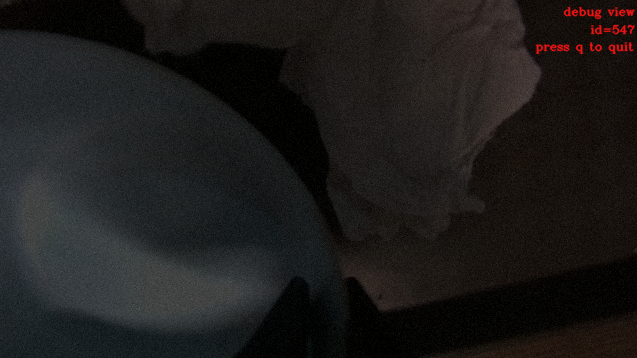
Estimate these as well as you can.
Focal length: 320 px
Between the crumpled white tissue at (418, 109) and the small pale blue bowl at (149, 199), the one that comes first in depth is the crumpled white tissue.
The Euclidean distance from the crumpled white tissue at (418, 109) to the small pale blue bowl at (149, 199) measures 0.09 metres.
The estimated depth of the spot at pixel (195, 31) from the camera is 0.09 metres.
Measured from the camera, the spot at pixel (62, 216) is 0.11 metres away.
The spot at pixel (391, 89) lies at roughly 0.08 metres from the camera.
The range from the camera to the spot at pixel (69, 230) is 0.11 metres.
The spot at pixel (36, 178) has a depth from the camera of 0.10 metres.
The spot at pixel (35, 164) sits 0.10 metres from the camera.
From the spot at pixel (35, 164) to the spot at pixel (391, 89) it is 0.11 metres.
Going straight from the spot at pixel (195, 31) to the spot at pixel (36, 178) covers 0.07 metres.
